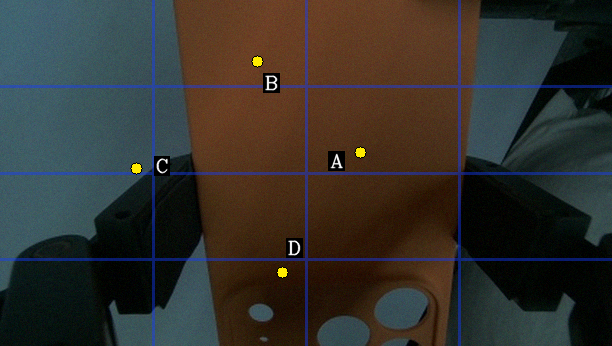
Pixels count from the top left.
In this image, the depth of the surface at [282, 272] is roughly 8.7 centimetres.
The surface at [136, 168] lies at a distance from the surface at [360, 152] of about 14.5 centimetres.
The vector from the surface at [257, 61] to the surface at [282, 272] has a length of 5.6 centimetres.
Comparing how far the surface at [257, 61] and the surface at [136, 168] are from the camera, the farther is the surface at [136, 168].
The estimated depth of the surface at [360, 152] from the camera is 7.9 centimetres.
